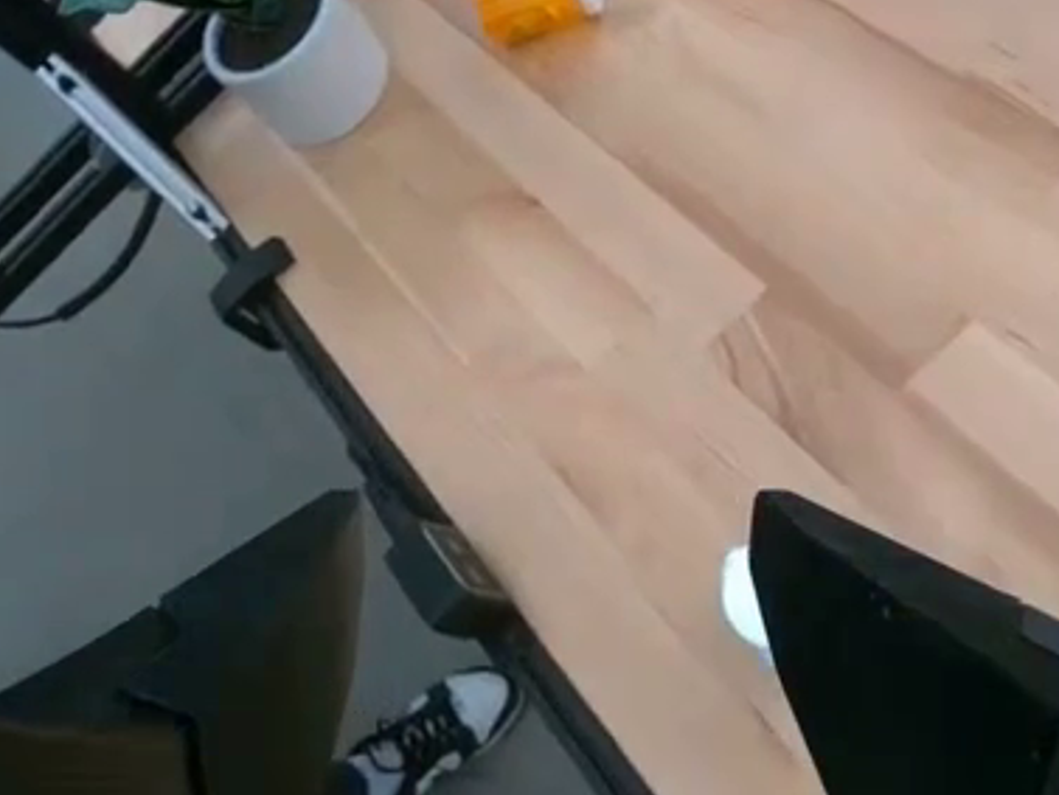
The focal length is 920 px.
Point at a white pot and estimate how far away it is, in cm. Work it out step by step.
Position in the image: (310, 94)
Edge pixels: (248, 103), (356, 9)
Size in the image = sqrt((356 - 248)^2 + (103 - 9)^2) = 143 px
True size ≈ 9.0 cm
Depth = focal length * true size / size in the image = 920 * 9.0 / 143 = 57.9 cm
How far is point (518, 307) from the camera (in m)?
0.499
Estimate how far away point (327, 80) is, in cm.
56.8
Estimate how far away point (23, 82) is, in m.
2.315
